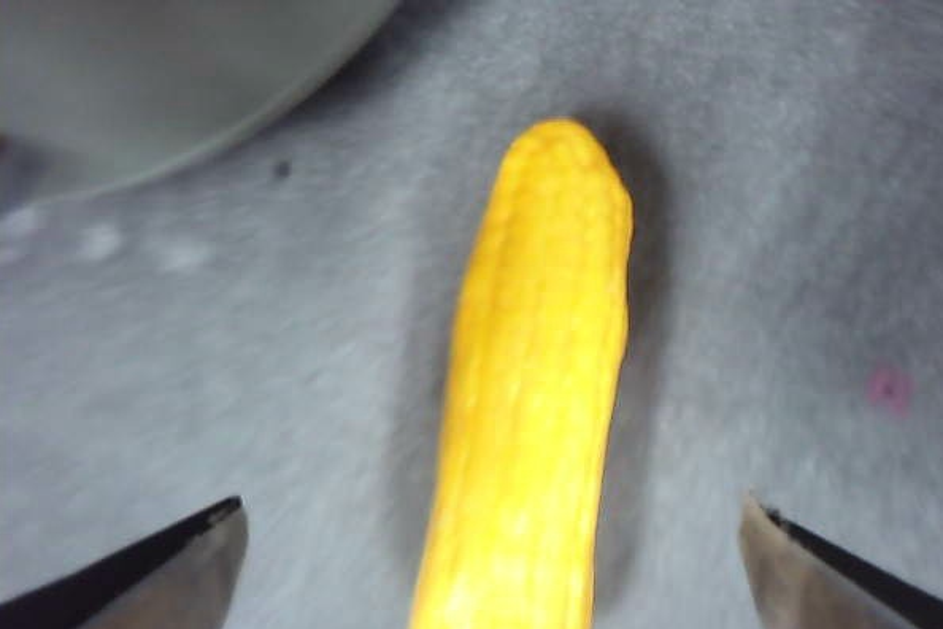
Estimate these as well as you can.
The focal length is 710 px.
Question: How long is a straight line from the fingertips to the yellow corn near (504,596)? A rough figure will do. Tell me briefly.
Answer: The fingertips are 0.03 m from the yellow corn.

